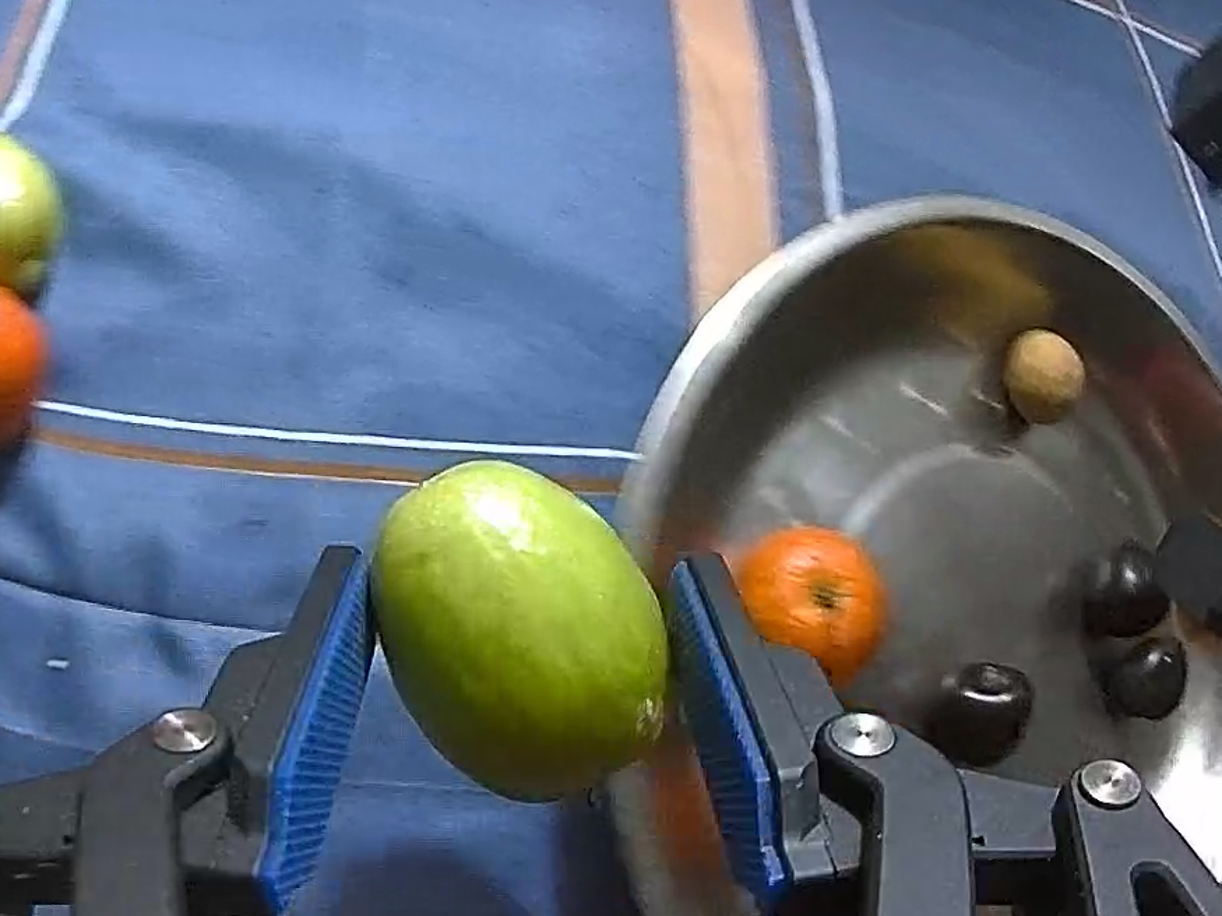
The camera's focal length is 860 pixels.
* **the smooth oval green fruit seen at [524, 637] span across:** 35 mm
* **measured depth of the steel bowl seen at [834, 391]:** 210 mm
* **depth reading for the smooth oval green fruit seen at [524, 637]:** 98 mm
